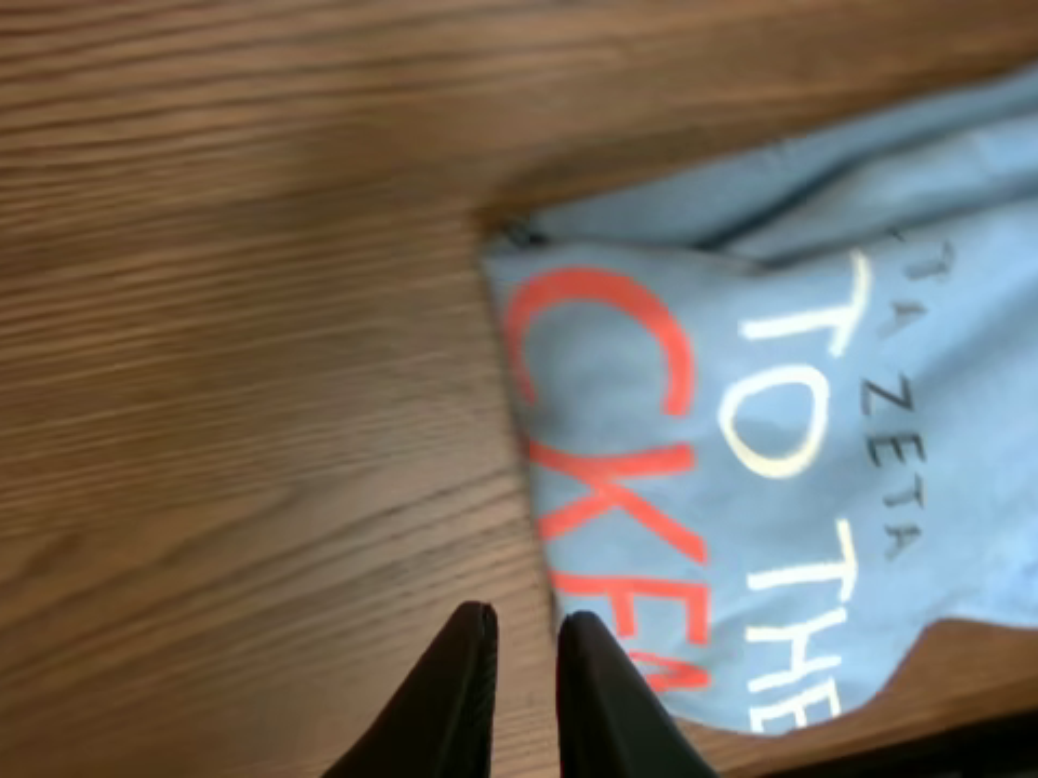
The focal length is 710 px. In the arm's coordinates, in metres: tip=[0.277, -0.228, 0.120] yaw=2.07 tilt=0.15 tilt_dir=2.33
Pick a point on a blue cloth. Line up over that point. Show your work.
Blue cloth: at (863, 336)
Where the gripper would land: (466, 329)
Error right in the image ≈ 0.105 m
Error up in the image ≈ 0.008 m
Image right, in the arm's axes = (cos(yaw), sin(yaw)) = (cos(2.07), sin(2.07)) = (-0.479, 0.878)
Image up, in the arm's axes = (-sin(yaw), cos(yaw)) = (-0.878, -0.479)
Move = error right × image right + error up × image up = 0.105 × (-0.479, 0.878) + 0.008 × (-0.878, -0.479) = (-0.057, 0.088) m
Goal = tip + move = (0.277, -0.228) + (-0.057, 0.088) = (0.220, -0.140) m
Length of the move = √((-0.057)² + 0.088²) = 0.105 m
Lined up to begin with (within 0.02 m)? 0.105 ≥ 0.02, so no
